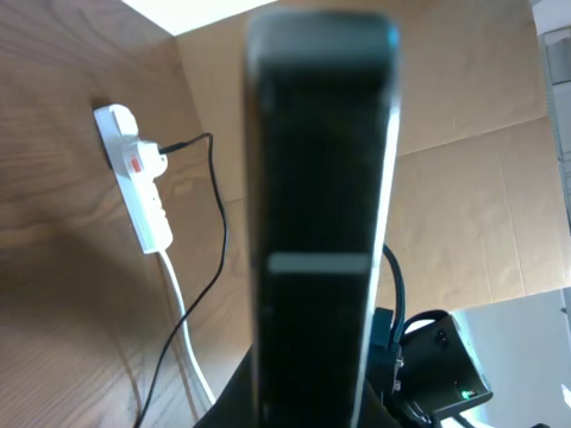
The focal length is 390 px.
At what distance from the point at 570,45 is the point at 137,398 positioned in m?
3.794

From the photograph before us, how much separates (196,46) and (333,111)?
100.6 centimetres

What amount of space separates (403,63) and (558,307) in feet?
11.593

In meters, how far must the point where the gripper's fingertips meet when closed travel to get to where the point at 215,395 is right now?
0.642

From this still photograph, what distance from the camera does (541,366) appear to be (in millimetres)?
3457

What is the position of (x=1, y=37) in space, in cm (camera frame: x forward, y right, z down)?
(39.8, -28.6, -17.8)

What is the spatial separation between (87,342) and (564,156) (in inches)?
144.92

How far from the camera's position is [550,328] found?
339.8cm

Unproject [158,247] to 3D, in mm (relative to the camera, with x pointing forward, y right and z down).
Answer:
(566, -182, 49)

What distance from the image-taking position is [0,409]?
30.0 cm

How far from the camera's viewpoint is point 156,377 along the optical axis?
51.1cm

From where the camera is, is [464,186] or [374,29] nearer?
[374,29]

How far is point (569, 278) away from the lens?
0.900 m

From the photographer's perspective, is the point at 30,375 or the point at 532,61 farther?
the point at 532,61

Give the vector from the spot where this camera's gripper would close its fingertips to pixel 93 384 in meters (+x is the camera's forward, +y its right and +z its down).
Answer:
(0.303, -0.198, 0.140)

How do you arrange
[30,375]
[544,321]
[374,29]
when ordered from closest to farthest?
[374,29] < [30,375] < [544,321]

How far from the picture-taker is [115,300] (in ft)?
1.539

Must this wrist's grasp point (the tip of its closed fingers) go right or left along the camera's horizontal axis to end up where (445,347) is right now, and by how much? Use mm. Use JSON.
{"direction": "right", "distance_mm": 107}

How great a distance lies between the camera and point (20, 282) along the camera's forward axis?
0.346 meters

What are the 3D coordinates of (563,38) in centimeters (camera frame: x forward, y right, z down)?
(293.8, 219.8, -139.0)

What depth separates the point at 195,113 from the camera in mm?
962

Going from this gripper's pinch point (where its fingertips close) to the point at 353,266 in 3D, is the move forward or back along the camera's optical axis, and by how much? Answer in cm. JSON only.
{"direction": "back", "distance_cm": 4.5}

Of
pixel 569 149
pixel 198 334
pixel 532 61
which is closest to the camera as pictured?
pixel 198 334

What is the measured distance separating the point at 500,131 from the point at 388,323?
32.28 inches

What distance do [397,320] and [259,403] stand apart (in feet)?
0.590

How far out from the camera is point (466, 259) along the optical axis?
0.922 meters

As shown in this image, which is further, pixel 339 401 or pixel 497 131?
pixel 497 131
